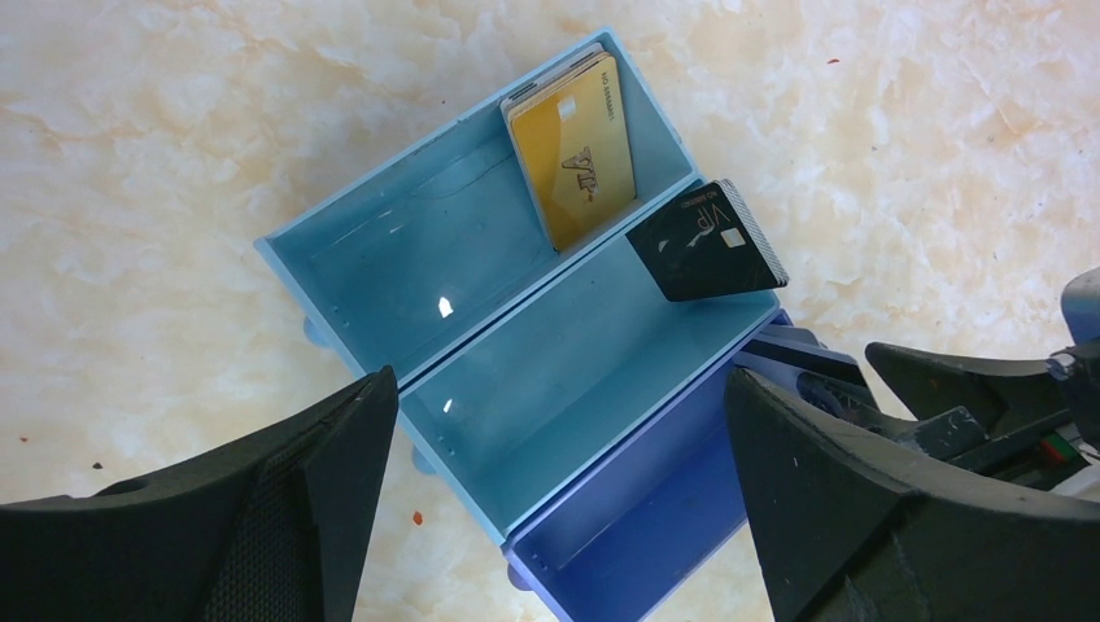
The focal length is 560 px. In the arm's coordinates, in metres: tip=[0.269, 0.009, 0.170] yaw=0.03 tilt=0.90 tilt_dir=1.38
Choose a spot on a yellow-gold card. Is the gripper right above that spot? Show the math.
Yellow-gold card: pixel (567, 126)
Spot straight below the gripper: (481, 348)
Error right in the image ≈ 0.030 m
Error up in the image ≈ 0.101 m
Image right, in the arm's axes = (cos(yaw), sin(yaw)) = (cos(0.03), sin(0.03)) = (1.000, 0.030)
Image up, in the arm's axes = (-sin(yaw), cos(yaw)) = (-0.030, 1.000)
Move = error right · image right + error up · image up = 0.030 · (1.000, 0.030) + 0.101 · (-0.030, 1.000) = (0.027, 0.102) m
New position = tip + move = (0.269, 0.009) + (0.027, 0.102) = (0.296, 0.111) m
Length of the move = √(0.027² + 0.102²) = 0.106 m
Lined up (within 0.02 m)? 0.106 ≥ 0.02, so no
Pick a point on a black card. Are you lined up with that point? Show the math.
Black card: pixel (701, 245)
Spot straight below the gripper: (481, 348)
Error right in the image ≈ 0.095 m
Error up in the image ≈ 0.050 m
Image right, in the arm's axes = (cos(yaw), sin(yaw)) = (cos(0.03), sin(0.03)) = (1.000, 0.030)
Image up, in the arm's axes = (-sin(yaw), cos(yaw)) = (-0.030, 1.000)
Move = error right · image right + error up · image up = 0.095 · (1.000, 0.030) + 0.050 · (-0.030, 1.000) = (0.093, 0.053) m
New position = tip + move = (0.269, 0.009) + (0.093, 0.053) = (0.362, 0.062) m
Length of the move = √(0.093² + 0.053²) = 0.107 m
Lined up (within 0.02 m)? 0.107 ≥ 0.02, so no
